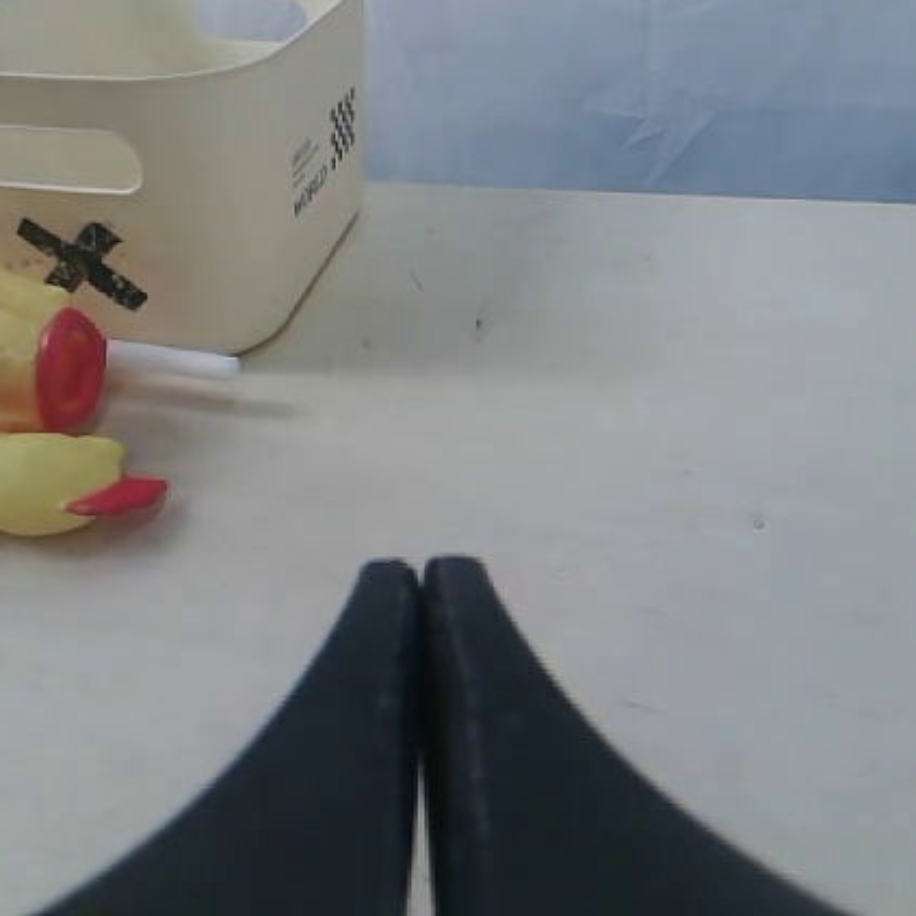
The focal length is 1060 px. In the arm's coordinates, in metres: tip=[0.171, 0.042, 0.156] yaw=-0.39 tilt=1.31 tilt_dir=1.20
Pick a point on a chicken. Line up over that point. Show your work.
Chicken: at (37, 483)
Spot straight below the gripper: below the picture
Gap right in the picture: about -0.141 m
Gap up in the picture: about 0.208 m
Picture right, in the arm's axes = (cos(yaw), sin(yaw)) = (cos(-0.39), sin(-0.39)) = (0.925, -0.380)
Picture up, in the arm's axes = (-sin(yaw), cos(yaw)) = (0.380, 0.925)
Move = gap right * picture right + gap up * picture up = -0.141 * (0.925, -0.380) + 0.208 * (0.380, 0.925) = (-0.051, 0.246) m
New position = tip + move = (0.171, 0.042) + (-0.051, 0.246) = (0.120, 0.288) m
Length of the move = sqrt((-0.051)^2 + 0.246^2) = 0.251 m
Lined up to begin with (within 0.02 m)? 0.251 >= 0.02, so no
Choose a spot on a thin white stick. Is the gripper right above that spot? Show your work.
Thin white stick: at (128, 358)
Spot straight below the gripper: below the picture
Gap right in the picture: about -0.143 m
Gap up in the picture: about 0.335 m
Picture right, in the arm's axes = (cos(yaw), sin(yaw)) = (cos(-0.39), sin(-0.39)) = (0.925, -0.380)
Picture up, in the arm's axes = (-sin(yaw), cos(yaw)) = (0.380, 0.925)
Move = gap right * picture right + gap up * picture up = -0.143 * (0.925, -0.380) + 0.335 * (0.380, 0.925) = (-0.005, 0.364) m
New position = tip + move = (0.171, 0.042) + (-0.005, 0.364) = (0.166, 0.406) m
Length of the move = sqrt((-0.005)^2 + 0.364^2) = 0.364 m
Lined up (within 0.02 m)? 0.364 >= 0.02, so no
